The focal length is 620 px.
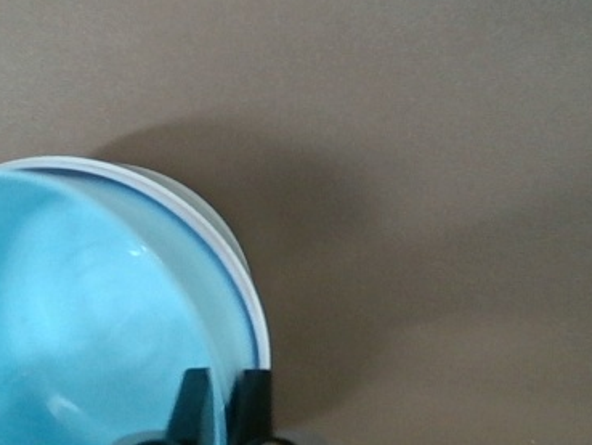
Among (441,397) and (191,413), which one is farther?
(441,397)

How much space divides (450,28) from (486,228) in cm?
6.5

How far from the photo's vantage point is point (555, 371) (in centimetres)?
21.4

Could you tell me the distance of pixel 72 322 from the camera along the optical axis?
19.4 cm

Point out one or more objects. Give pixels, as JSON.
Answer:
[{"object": "white bowl", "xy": [172, 190]}]

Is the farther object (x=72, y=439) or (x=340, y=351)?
(x=340, y=351)

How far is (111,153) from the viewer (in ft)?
0.678

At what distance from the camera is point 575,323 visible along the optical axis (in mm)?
210

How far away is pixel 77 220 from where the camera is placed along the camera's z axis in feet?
0.608

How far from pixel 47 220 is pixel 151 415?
6.8 cm

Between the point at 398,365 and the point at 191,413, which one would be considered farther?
the point at 398,365

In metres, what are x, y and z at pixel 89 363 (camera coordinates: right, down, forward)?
(-0.065, 0.044, 0.196)

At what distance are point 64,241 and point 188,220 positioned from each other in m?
0.046

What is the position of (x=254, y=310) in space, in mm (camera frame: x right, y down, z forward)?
(-12, 24, 172)

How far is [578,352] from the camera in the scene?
0.696 feet

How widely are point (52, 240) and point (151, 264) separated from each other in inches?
1.24

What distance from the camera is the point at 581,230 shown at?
20.2cm

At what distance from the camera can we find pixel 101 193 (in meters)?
0.165
